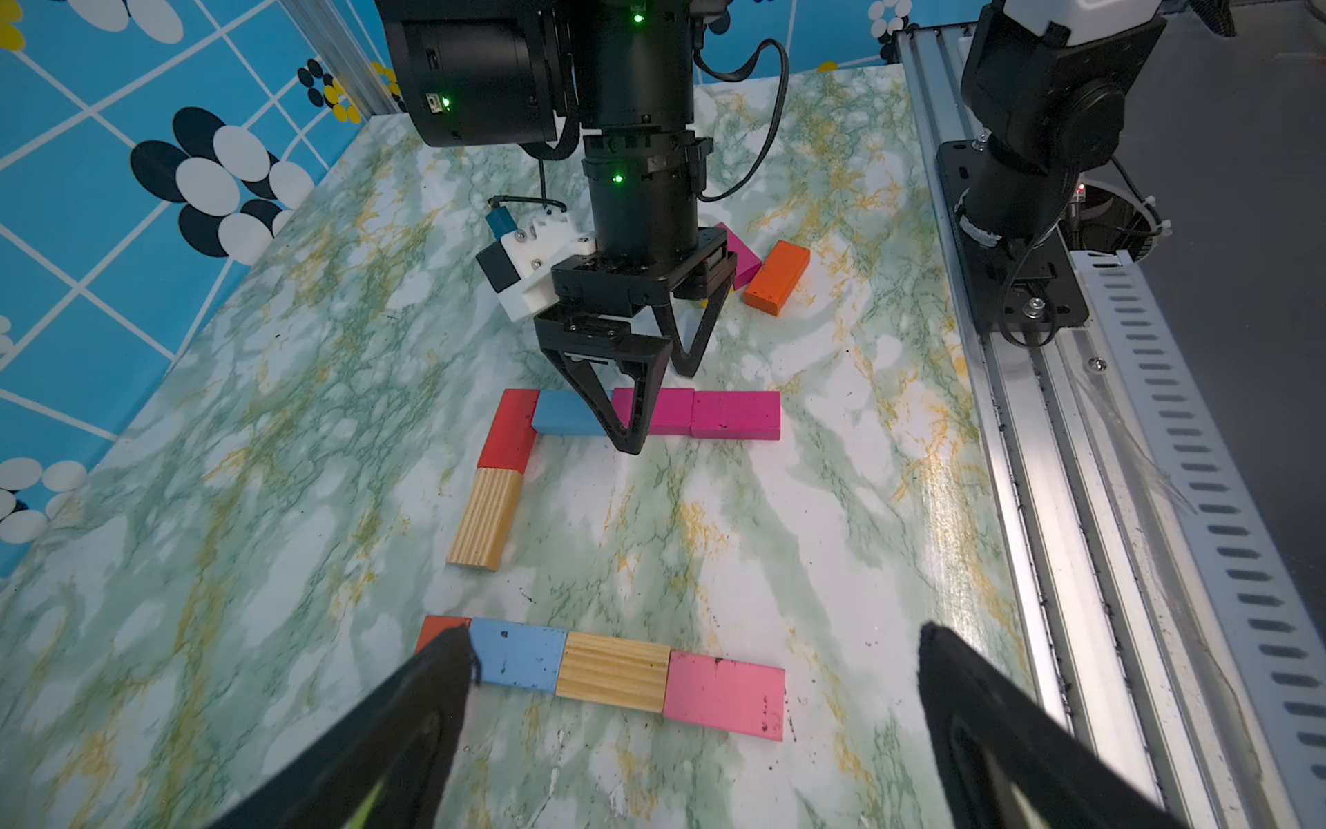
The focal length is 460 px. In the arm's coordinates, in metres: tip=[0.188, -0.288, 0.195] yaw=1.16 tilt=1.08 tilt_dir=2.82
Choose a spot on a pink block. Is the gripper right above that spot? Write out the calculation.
Pink block: at (725, 695)
Spot straight below the gripper: (740, 696)
Gap right in the picture ≈ -0.008 m
Gap up in the picture ≈ 0.000 m
Picture right, in the arm's axes = (cos(yaw), sin(yaw)) = (cos(1.16), sin(1.16)) = (0.399, 0.917)
Picture up, in the arm's axes = (-sin(yaw), cos(yaw)) = (-0.917, 0.399)
Move = gap right × picture right + gap up × picture up = -0.008 × (0.399, 0.917) + 0.000 × (-0.917, 0.399) = (-0.003, -0.007) m
Target = tip + move = (0.188, -0.288) + (-0.003, -0.007) = (0.185, -0.295) m
Distance to move = √((-0.003)² + (-0.007)²) = 0.008 m
Lined up (within 0.02 m)? 0.008 < 0.02, so yes
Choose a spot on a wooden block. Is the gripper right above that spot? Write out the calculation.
Wooden block: at (615, 671)
Spot straight below the gripper: (740, 696)
Gap right in the picture ≈ -0.066 m
Gap up in the picture ≈ 0.012 m
Picture right, in the arm's axes = (cos(yaw), sin(yaw)) = (cos(1.16), sin(1.16)) = (0.399, 0.917)
Picture up, in the arm's axes = (-sin(yaw), cos(yaw)) = (-0.917, 0.399)
Move = gap right × picture right + gap up × picture up = -0.066 × (0.399, 0.917) + 0.012 × (-0.917, 0.399) = (-0.037, -0.056) m
Target = tip + move = (0.188, -0.288) + (-0.037, -0.056) = (0.151, -0.344) m
Distance to move = √((-0.037)² + (-0.056)²) = 0.067 m
Lined up (within 0.02 m)? 0.067 ≥ 0.02, so no
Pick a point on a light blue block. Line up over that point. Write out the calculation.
Light blue block: at (518, 651)
Spot straight below the gripper: (740, 696)
Gap right in the picture ≈ -0.122 m
Gap up in the picture ≈ 0.021 m
Picture right, in the arm's axes = (cos(yaw), sin(yaw)) = (cos(1.16), sin(1.16)) = (0.399, 0.917)
Picture up, in the arm's axes = (-sin(yaw), cos(yaw)) = (-0.917, 0.399)
Move = gap right × picture right + gap up × picture up = -0.122 × (0.399, 0.917) + 0.021 × (-0.917, 0.399) = (-0.068, -0.103) m
Target = tip + move = (0.188, -0.288) + (-0.068, -0.103) = (0.120, -0.391) m
Distance to move = √((-0.068)² + (-0.103)²) = 0.123 m
Lined up to begin with (within 0.02 m)? 0.123 ≥ 0.02, so no
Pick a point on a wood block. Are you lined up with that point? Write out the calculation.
Wood block: at (784, 266)
Spot straight below the gripper: (740, 696)
Gap right in the picture ≈ 0.057 m
Gap up in the picture ≈ 0.275 m
Picture right, in the arm's axes = (cos(yaw), sin(yaw)) = (cos(1.16), sin(1.16)) = (0.399, 0.917)
Picture up, in the arm's axes = (-sin(yaw), cos(yaw)) = (-0.917, 0.399)
Move = gap right × picture right + gap up × picture up = 0.057 × (0.399, 0.917) + 0.275 × (-0.917, 0.399) = (-0.229, 0.162) m
Target = tip + move = (0.188, -0.288) + (-0.229, 0.162) = (-0.041, -0.126) m
Distance to move = √((-0.229)² + 0.162²) = 0.281 m
Lined up (within 0.02 m)? 0.281 ≥ 0.02, so no
